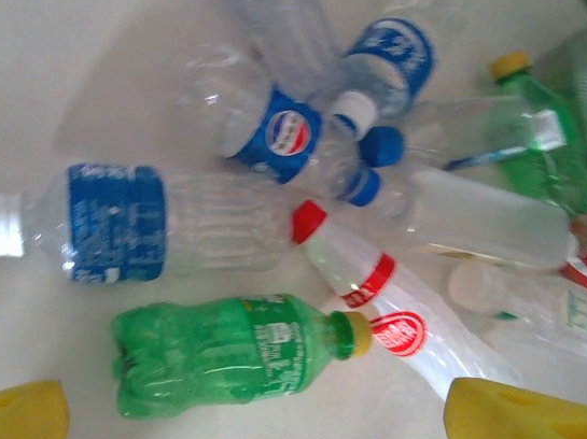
1. Measure longest side of the crushed green bottle at pixel column 226, row 357. Use mm. Number only.
160
2. Find the depth of the Pepsi-labelled bottle at pixel column 269, row 126. Use mm. Number only.
248
3. Before I do anything, I need to know how wide the crushed green bottle at pixel column 226, row 357 is. Use mm. Number only.
56
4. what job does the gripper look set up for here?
It looks like picking up or sorting empty plastic bottles.
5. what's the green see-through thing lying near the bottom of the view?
It's a green plastic drink bottle with a yellow cap.
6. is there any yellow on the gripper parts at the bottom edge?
Yes, the parts at both bottom corners are yellow.
7. For my depth test, please say which of the blue label at pixel column 119, row 223 and the red-capped bottle at pixel column 366, row 287 is the farther object.
red-capped bottle
